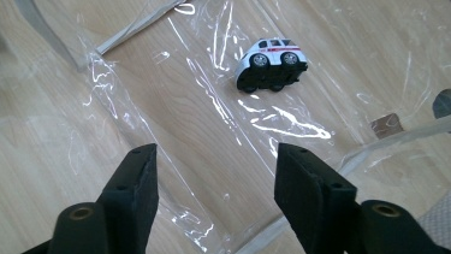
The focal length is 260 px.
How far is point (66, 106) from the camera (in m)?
0.253
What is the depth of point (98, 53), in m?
0.260
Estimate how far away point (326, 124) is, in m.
0.270
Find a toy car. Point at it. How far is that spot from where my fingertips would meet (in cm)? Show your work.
Where the fingertips would meet: pixel (216, 159), depth ≈ 11.2 cm
Toy car: pixel (273, 65), depth ≈ 22.7 cm
Forward = object depth - fingertip depth = 22.7 - 11.2 = 11.5 cm
Right of the fingertips ≈ 5.9 cm
Down from the fingertips ≈ -7.5 cm
Distance = sqrt(forward^2 + right^2 + down^2) = sqrt(11.5^2 + 5.9^2 + (-7.5)^2) = 14.9 cm
